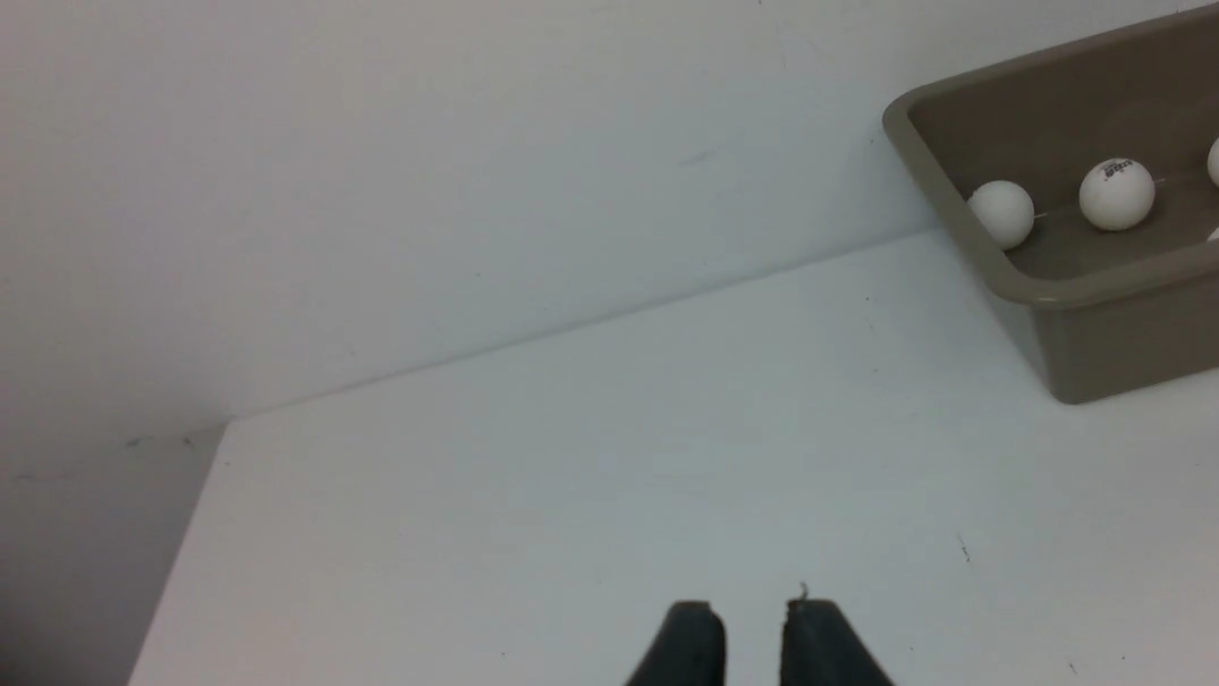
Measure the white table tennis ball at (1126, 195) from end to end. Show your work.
Actual size ≈ 4.0 cm
Edges: (1080, 195), (1154, 195)
Size in the image = 1154 − 1080 = 74 px
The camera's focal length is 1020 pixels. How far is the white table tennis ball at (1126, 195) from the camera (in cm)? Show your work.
Depth = focal length × actual size ÷ size in the image = 1020 × 4.0 ÷ 74 = 55.1 cm
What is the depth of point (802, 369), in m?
0.566
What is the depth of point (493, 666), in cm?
45.3
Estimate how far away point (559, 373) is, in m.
0.614
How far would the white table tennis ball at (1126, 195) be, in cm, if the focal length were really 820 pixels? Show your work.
Depth = focal length × actual size ÷ size in the image = 820 × 4.0 ÷ 74 = 44.3 cm
